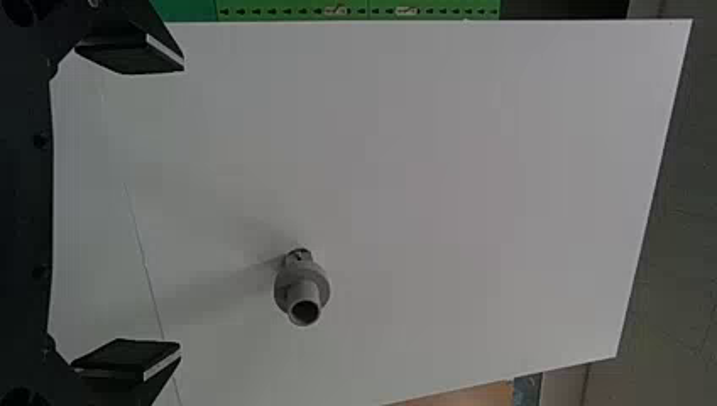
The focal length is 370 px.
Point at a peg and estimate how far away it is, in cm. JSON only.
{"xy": [303, 293], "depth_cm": 41.0}
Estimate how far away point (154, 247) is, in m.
0.463
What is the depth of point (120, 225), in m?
0.446
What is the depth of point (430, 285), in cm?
57.0
